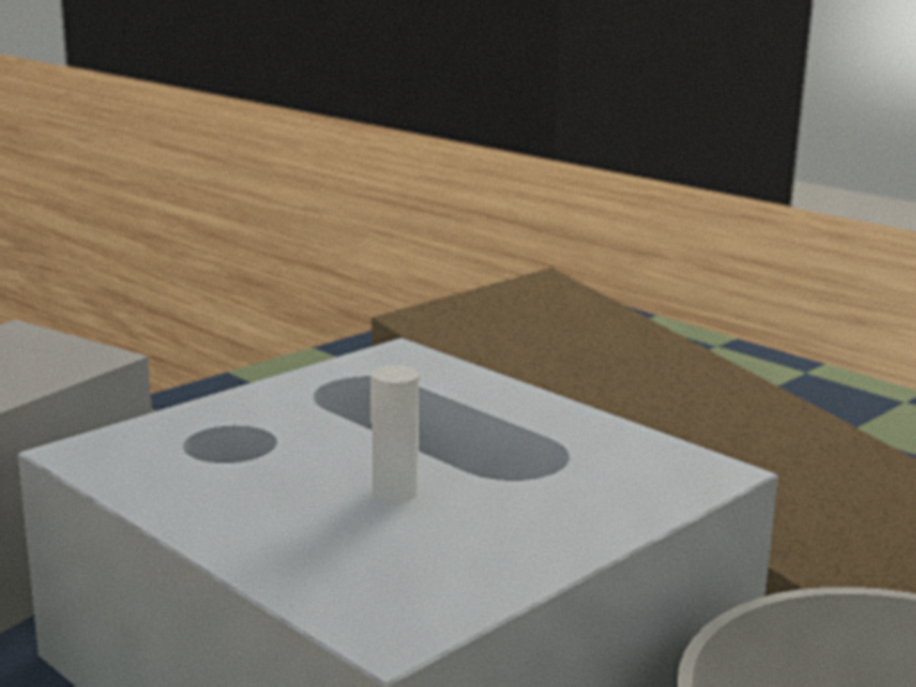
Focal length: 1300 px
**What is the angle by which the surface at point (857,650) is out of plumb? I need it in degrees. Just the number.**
15

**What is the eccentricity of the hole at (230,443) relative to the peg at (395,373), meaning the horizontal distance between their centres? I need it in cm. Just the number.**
4.4

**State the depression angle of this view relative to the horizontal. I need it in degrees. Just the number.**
20

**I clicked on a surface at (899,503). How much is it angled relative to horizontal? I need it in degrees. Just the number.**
11

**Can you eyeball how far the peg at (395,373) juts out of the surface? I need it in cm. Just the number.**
2.6

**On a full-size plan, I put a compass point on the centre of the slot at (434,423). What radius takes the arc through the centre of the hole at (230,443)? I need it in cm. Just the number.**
4.6

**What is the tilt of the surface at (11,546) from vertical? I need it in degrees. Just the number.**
0

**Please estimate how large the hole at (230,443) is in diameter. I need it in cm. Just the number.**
2.0

